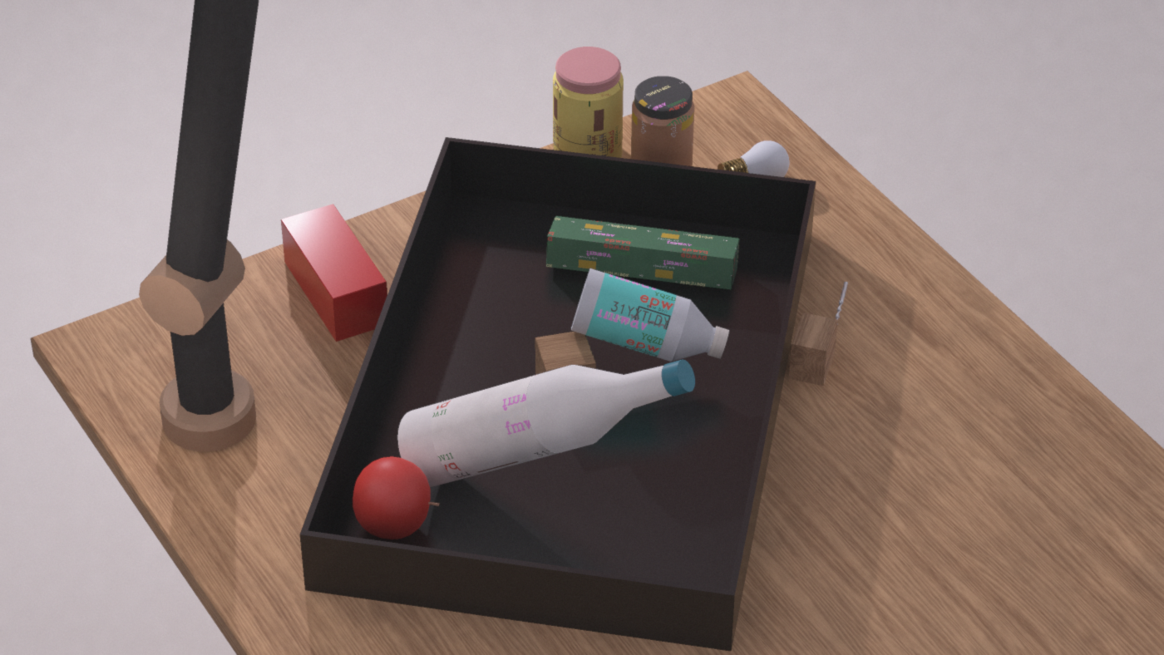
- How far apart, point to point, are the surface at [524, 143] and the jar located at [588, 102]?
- The jar located at [588, 102] lies at a distance from the surface at [524, 143] of about 1.13 metres.
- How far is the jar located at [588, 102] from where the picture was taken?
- The camera is separated from the jar located at [588, 102] by 2.90 metres.
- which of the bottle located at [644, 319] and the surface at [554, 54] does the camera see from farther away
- Of the bottle located at [644, 319] and the surface at [554, 54], the one with the larger depth is the surface at [554, 54].
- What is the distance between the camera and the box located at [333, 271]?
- The estimated depth of the box located at [333, 271] from the camera is 2.75 metres.
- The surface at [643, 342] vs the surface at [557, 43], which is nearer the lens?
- Measured from the camera, the closer of the surface at [643, 342] and the surface at [557, 43] is the surface at [643, 342].
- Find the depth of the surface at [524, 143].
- Along the camera's viewing axis, the surface at [524, 143] is 4.02 metres out.
